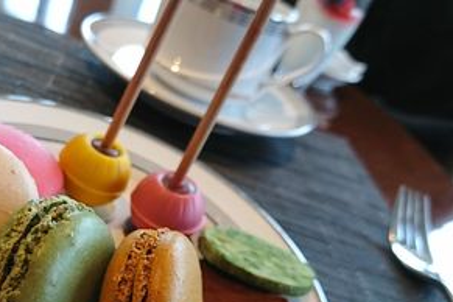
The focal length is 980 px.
Query: Along whichever side is longest, how long is the white plate located at (x=234, y=111)?
Result: about 4.9 inches
Query: Compute the depth of the green macaron located at (x=45, y=284) in camera coordinates.
Result: about 10.2 inches
Query: Estimate the distance that separates the green macaron located at (x=45, y=284) and the white plate located at (x=234, y=111).
Result: about 9.6 inches
